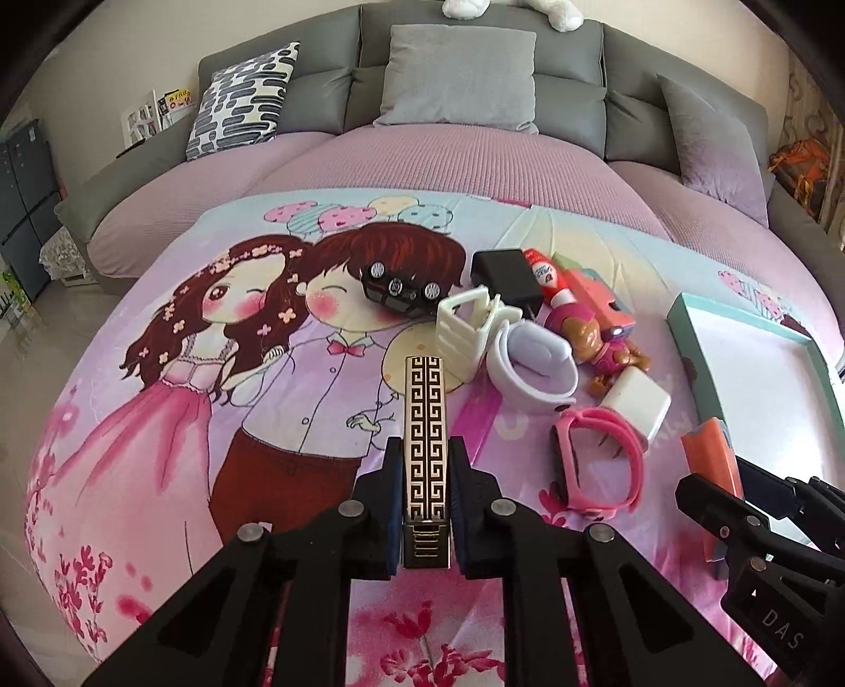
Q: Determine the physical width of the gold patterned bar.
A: 1.4 cm
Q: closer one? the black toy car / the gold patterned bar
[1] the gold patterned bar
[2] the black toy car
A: [1]
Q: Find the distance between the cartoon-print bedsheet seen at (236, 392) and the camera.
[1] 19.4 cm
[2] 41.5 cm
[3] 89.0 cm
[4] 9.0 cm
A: [1]
